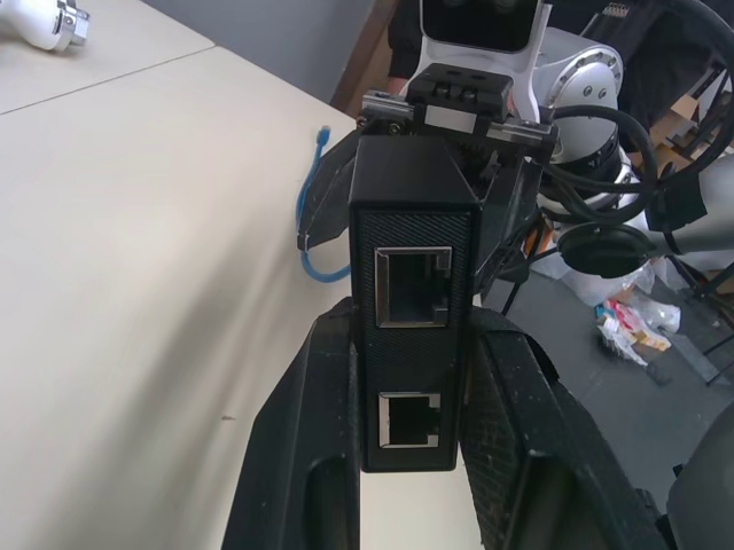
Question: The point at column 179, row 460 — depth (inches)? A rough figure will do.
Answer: 7

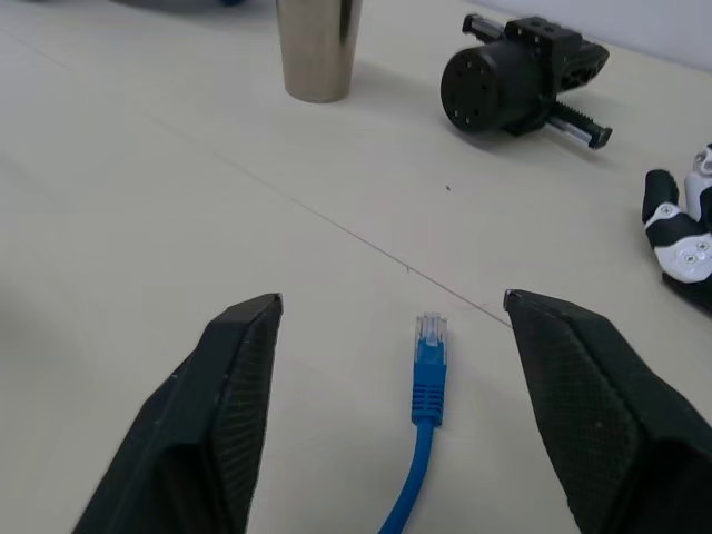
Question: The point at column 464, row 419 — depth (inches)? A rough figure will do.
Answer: 6

